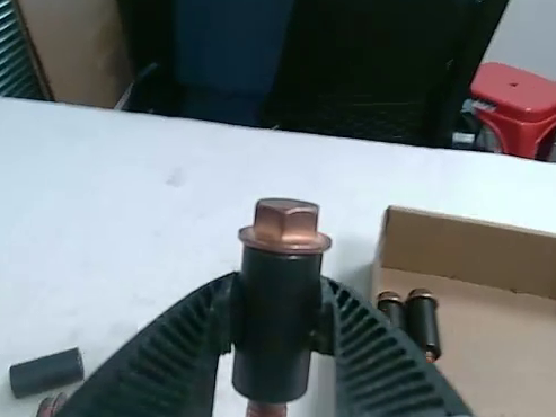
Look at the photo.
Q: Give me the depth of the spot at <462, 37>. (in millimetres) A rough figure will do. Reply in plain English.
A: Close to 561 mm.
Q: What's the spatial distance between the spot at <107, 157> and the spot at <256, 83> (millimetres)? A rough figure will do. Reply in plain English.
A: About 155 mm.
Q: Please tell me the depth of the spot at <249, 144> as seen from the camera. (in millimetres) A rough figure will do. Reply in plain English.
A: The spot at <249, 144> sits about 490 mm away.
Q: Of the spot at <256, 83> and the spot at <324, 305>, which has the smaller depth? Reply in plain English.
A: The spot at <324, 305>, by the look of it.
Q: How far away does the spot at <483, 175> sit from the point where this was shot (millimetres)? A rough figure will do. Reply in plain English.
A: Around 467 mm.
